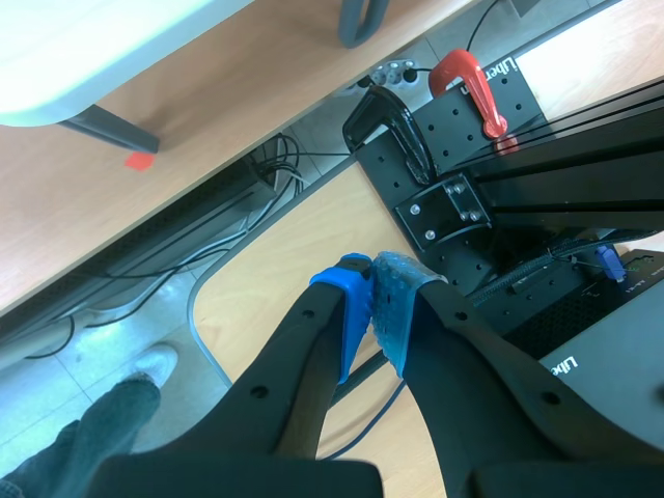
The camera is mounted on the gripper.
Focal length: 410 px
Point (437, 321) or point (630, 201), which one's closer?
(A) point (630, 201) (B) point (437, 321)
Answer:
B
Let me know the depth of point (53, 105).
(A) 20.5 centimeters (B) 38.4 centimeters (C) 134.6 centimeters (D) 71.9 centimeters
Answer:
A
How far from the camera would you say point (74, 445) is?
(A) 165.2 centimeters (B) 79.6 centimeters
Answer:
B
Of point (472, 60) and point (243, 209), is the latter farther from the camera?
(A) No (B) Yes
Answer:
B
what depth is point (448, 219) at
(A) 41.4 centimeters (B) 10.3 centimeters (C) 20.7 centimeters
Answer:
A
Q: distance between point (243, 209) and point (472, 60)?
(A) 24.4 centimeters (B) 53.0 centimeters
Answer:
B
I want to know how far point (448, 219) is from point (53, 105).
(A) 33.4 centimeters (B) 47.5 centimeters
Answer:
A
